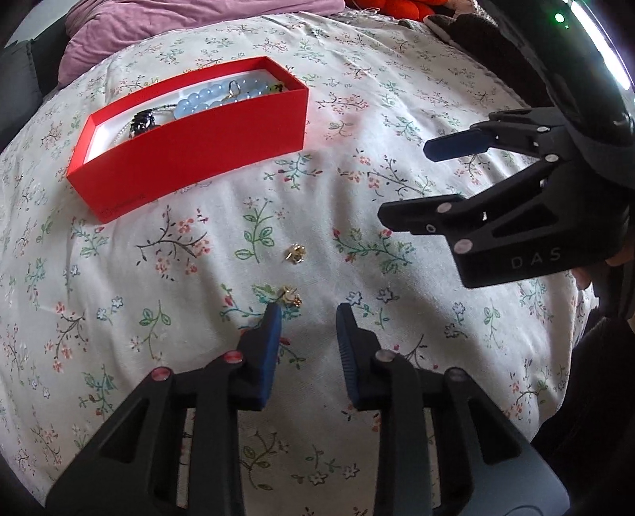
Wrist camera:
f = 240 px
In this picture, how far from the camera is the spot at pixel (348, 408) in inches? 4.0
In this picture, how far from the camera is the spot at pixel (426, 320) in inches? 4.9
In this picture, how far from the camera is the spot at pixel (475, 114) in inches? 9.7
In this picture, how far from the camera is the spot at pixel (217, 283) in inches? 5.1
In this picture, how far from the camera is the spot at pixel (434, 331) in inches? 4.8
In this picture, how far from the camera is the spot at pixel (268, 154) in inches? 6.9
